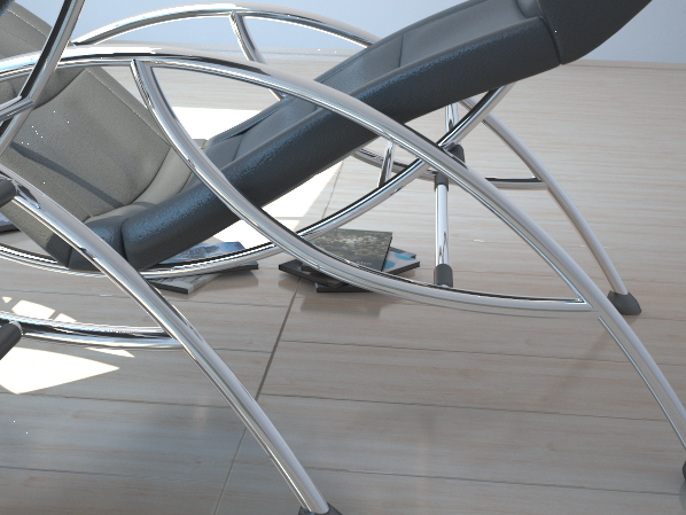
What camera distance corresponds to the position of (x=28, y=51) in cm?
206

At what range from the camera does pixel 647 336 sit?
87.6 inches

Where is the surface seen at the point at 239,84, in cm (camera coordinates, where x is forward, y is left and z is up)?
(518, 53, 89)

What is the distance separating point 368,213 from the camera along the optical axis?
3.05 meters

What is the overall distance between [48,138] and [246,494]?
75 centimetres

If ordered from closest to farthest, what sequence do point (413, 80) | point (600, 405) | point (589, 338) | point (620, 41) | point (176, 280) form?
point (413, 80) < point (600, 405) < point (589, 338) < point (176, 280) < point (620, 41)

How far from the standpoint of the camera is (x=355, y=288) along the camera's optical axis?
2427mm

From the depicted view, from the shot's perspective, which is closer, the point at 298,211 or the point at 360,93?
the point at 360,93

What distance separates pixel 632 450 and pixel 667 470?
3.0 inches

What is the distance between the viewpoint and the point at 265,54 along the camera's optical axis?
246 inches

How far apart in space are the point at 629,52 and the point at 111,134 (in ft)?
15.5

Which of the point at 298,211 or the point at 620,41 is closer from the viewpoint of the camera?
the point at 298,211

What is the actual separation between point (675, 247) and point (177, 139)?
5.77 ft

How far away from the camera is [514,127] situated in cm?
433

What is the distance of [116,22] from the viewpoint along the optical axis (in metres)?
2.25

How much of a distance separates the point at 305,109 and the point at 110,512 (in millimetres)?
899

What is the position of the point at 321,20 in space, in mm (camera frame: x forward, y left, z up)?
(2205, 46, 519)

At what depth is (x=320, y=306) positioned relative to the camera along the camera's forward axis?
2.33m

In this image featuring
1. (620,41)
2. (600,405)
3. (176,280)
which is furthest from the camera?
(620,41)

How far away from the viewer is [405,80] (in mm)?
1520

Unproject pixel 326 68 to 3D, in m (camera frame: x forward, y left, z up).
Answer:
(5.79, 0.10, 1.08)

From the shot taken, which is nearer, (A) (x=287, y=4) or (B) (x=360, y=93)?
(B) (x=360, y=93)

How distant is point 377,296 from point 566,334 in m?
0.45
